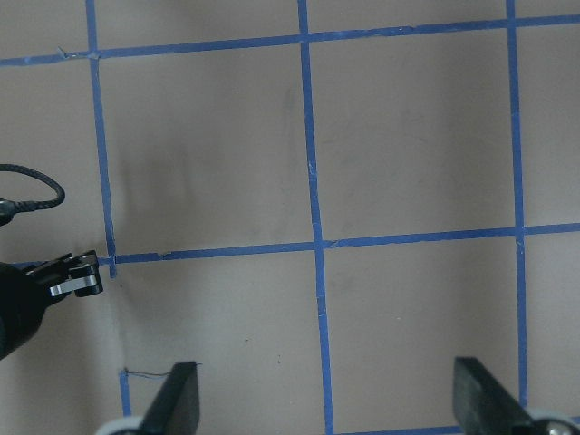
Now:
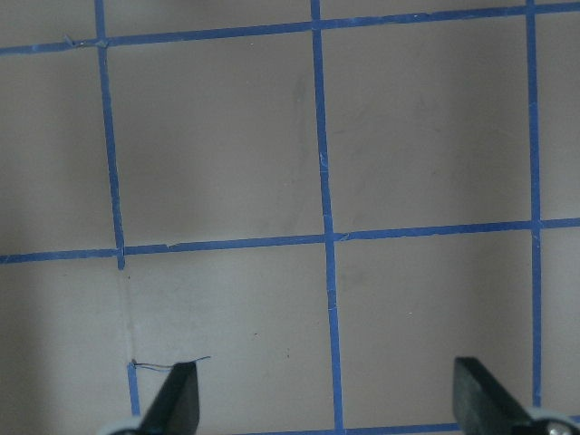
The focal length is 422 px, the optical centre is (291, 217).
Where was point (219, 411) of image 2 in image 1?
[211, 418]
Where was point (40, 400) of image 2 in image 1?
[32, 409]
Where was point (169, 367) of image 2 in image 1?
[161, 375]
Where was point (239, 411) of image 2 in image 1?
[231, 418]
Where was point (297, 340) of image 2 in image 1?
[288, 346]
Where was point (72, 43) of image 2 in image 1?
[65, 55]
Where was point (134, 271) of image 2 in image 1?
[126, 279]
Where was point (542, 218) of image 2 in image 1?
[526, 225]
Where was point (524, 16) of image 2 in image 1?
[505, 29]
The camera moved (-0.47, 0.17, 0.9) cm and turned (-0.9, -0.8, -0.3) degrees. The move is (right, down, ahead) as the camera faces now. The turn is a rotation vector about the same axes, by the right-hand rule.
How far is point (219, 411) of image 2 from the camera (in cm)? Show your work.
Same point in image 1: (211, 418)
Lens distortion: small
Without the rotation = (211, 418) rotated by (0.9, 0.8, 0.3) degrees = (217, 409)
Disparity in x = 217 − 219 = -2 px, too small to triangulate
Depth ≈ 51.1 cm
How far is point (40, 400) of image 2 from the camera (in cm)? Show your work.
Same point in image 1: (32, 409)
Lens distortion: small
Without the rotation = (32, 409) rotated by (0.9, 0.8, 0.3) degrees = (41, 398)
Disparity in y = 398 − 400 = -2 px, too small to triangulate
Depth ≈ 51.5 cm
